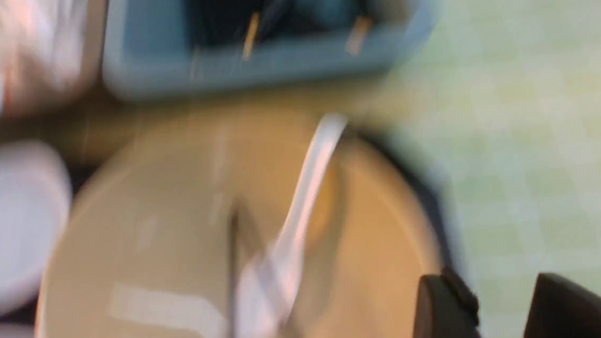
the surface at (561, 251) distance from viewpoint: 31.8 centimetres
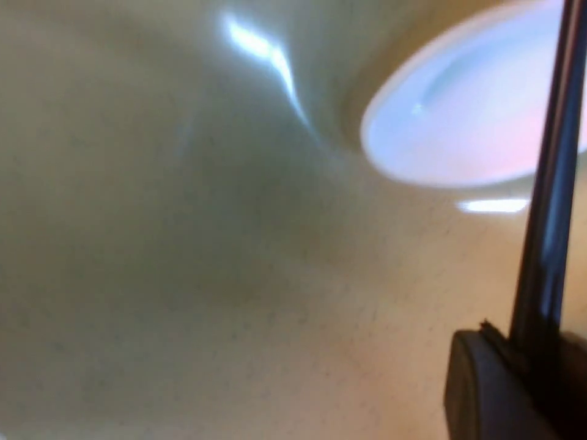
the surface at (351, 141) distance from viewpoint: 16.2 centimetres
